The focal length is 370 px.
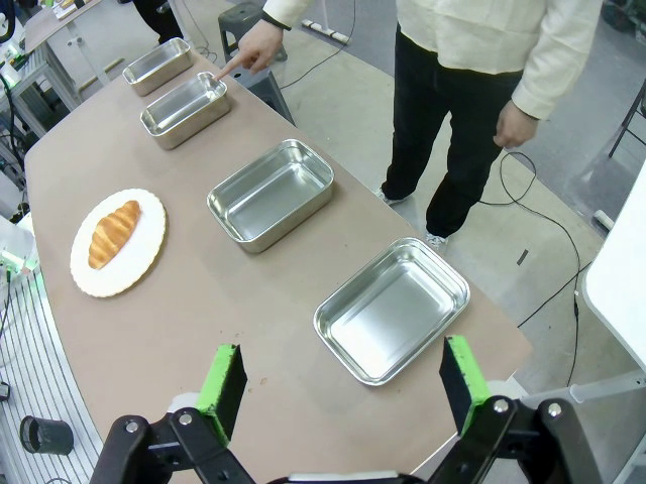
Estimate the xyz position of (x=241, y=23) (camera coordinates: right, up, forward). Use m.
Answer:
(-0.496, 1.365, 1.878)

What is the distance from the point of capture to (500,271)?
1421 millimetres

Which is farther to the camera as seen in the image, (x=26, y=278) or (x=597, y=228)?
(x=597, y=228)

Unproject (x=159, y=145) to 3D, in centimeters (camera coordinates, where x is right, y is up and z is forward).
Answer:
(-34.0, 21.5, 68.7)

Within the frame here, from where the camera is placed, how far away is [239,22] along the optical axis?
187.3 centimetres

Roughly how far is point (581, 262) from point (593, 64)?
185.3 centimetres

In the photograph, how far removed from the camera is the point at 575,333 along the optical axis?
1.241 m

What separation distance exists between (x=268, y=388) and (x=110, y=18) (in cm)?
384.8

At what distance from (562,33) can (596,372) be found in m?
1.345

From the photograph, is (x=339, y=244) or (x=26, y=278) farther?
(x=26, y=278)

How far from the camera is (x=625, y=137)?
1.656 m

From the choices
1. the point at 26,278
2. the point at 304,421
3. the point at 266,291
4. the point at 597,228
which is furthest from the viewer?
the point at 597,228

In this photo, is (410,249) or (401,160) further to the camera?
(401,160)

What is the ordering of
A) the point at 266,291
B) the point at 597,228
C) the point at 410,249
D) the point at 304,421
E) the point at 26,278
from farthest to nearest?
the point at 597,228 → the point at 26,278 → the point at 266,291 → the point at 410,249 → the point at 304,421

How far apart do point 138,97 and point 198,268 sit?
1.890 feet

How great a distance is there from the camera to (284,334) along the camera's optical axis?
502 mm

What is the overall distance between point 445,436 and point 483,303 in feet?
0.637

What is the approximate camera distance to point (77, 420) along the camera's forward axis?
0.610 meters

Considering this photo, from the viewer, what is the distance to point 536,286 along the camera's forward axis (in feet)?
4.474

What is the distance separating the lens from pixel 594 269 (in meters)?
0.482

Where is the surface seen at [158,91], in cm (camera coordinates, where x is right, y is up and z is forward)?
(-42.3, 40.6, 81.2)

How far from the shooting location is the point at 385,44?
7.362ft

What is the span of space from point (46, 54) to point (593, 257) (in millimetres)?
3380
